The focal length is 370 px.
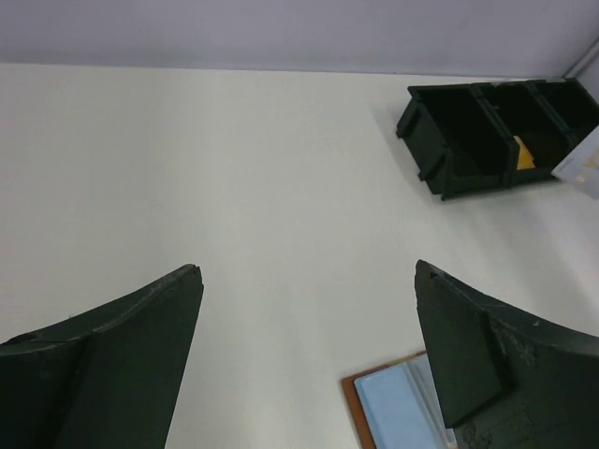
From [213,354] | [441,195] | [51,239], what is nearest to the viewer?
[213,354]

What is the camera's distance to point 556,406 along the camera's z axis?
6.3 cm

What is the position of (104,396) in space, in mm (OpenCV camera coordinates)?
(-44, 37, 79)

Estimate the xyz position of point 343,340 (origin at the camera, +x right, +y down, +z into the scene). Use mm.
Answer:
(45, 133, 422)

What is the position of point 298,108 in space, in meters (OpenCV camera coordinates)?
(-0.010, -0.192, 0.603)

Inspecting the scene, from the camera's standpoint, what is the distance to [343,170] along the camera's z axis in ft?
1.812

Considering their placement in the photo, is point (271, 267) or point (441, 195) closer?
point (271, 267)

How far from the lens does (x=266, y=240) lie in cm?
46.8

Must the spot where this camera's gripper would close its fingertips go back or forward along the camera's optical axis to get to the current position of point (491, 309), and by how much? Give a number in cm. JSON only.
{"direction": "back", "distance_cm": 5.6}

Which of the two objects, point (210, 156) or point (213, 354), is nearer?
point (213, 354)

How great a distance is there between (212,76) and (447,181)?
41.3 cm

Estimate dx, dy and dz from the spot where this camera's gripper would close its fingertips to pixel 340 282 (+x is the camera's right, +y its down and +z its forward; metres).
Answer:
(0.044, 0.053, 0.308)

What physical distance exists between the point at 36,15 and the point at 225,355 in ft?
1.751

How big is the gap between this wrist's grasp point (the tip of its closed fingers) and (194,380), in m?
0.287

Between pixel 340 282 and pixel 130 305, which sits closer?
pixel 130 305

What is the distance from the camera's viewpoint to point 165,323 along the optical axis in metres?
0.111

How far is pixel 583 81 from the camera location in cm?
81.6

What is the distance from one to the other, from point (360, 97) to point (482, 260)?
0.343 metres

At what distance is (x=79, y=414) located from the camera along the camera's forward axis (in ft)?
0.233

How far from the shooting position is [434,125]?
523mm

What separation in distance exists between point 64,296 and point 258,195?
0.837ft

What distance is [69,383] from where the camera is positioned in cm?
6.8

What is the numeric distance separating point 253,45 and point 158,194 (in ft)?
1.039

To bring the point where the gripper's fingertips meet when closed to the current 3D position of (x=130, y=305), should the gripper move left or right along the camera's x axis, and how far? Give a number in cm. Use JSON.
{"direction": "left", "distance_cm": 4.8}

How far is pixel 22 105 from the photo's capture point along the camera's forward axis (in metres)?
0.507

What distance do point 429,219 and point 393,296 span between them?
0.463 ft

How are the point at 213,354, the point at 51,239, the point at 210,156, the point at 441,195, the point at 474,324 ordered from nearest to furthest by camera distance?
the point at 474,324 → the point at 213,354 → the point at 51,239 → the point at 210,156 → the point at 441,195
